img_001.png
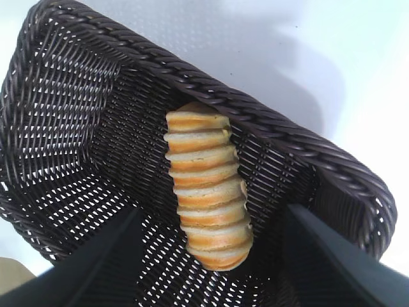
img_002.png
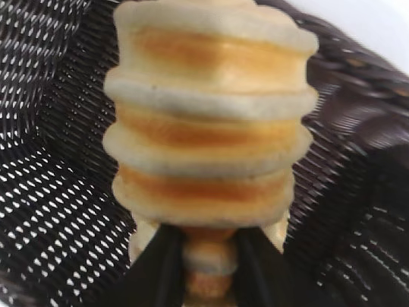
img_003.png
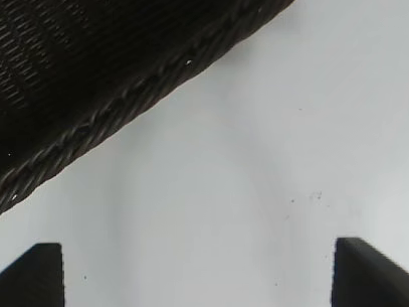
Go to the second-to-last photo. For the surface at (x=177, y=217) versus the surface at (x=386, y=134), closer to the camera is the surface at (x=177, y=217).
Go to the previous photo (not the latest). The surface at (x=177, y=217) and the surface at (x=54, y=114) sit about 19.8 cm from each other.
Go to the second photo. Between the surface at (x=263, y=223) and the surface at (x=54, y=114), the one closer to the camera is the surface at (x=263, y=223).
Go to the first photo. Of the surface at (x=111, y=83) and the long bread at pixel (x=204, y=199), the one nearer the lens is the long bread at pixel (x=204, y=199).
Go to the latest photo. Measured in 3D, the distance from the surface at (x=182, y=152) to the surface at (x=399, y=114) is 13.6 cm.
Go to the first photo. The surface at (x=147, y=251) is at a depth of 30.2 cm.
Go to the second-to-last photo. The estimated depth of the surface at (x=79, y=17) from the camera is 25.9 cm.
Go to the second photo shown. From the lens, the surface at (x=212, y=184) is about 10.2 cm away.
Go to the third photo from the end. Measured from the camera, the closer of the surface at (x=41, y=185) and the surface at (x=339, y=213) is the surface at (x=339, y=213).
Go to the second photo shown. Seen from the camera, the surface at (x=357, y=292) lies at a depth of 25.0 cm.
